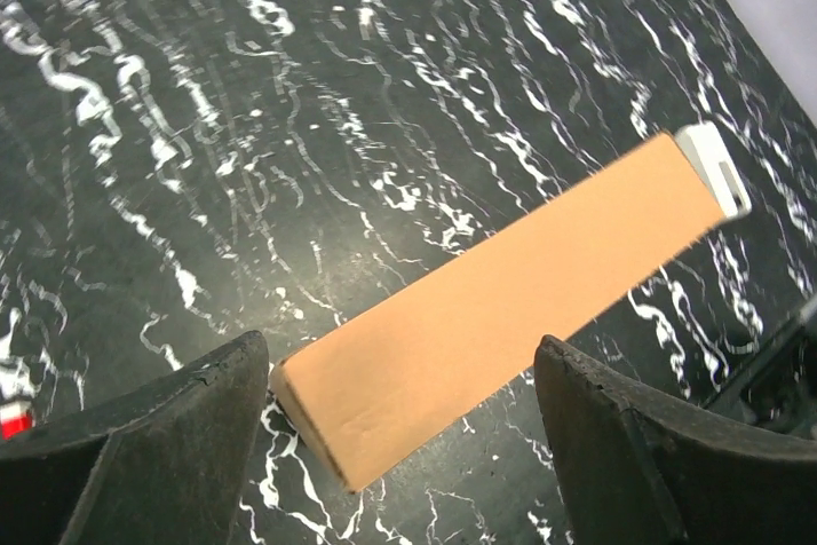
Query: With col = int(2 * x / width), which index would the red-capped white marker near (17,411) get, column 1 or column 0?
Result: column 0
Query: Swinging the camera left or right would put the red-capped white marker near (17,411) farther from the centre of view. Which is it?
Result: right
